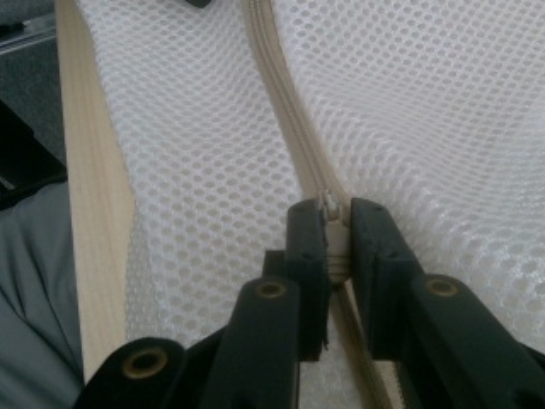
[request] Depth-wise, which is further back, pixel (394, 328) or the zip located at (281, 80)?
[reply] the zip located at (281, 80)
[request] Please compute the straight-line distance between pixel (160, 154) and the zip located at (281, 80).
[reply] about 0.050 metres
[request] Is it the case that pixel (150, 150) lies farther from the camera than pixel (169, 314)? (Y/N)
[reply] Y
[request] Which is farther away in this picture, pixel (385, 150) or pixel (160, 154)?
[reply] pixel (160, 154)
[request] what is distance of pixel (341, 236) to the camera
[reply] about 0.092 metres
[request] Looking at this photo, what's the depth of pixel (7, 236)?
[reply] about 0.229 metres
